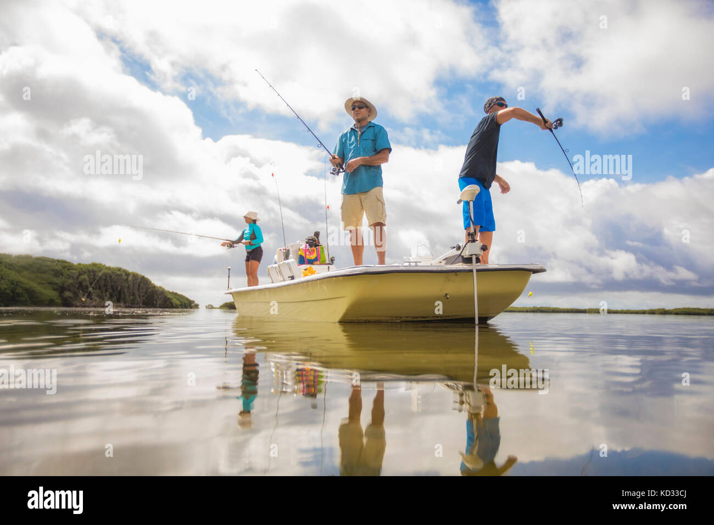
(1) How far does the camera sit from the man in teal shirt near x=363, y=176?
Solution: 480.0 cm
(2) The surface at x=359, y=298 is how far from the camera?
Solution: 431.0 cm
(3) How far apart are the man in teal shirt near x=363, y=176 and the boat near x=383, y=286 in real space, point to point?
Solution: 131.6 cm
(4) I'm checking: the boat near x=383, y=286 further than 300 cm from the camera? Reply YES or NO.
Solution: YES
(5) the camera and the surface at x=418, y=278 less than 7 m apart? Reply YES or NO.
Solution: YES
